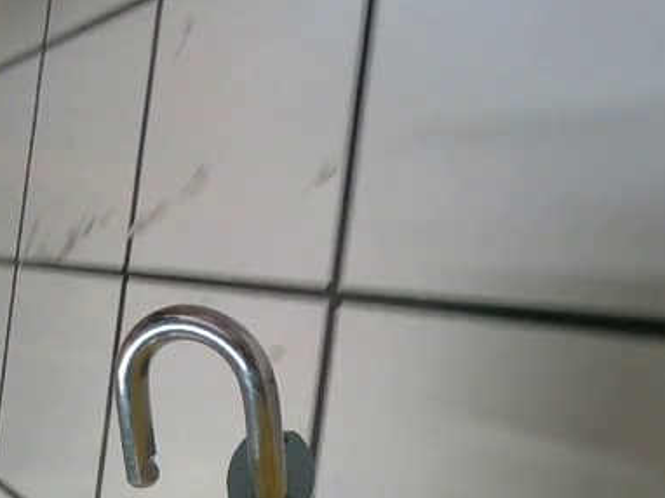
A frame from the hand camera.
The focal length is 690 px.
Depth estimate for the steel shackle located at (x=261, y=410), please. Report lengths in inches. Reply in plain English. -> The estimated depth of the steel shackle located at (x=261, y=410) from the camera is 3.1 inches.
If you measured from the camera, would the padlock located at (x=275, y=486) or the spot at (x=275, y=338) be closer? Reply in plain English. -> Depth-wise, of the padlock located at (x=275, y=486) and the spot at (x=275, y=338), the nearer is the padlock located at (x=275, y=486).
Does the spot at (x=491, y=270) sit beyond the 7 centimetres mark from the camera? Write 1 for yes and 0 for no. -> 1
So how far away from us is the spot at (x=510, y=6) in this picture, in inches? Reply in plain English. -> The depth of the spot at (x=510, y=6) is 5.8 inches.
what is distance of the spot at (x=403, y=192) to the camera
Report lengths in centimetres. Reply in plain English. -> Measured from the camera, the spot at (x=403, y=192) is 15.8 centimetres away.
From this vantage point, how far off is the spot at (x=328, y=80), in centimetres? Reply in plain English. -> The depth of the spot at (x=328, y=80) is 18.0 centimetres.
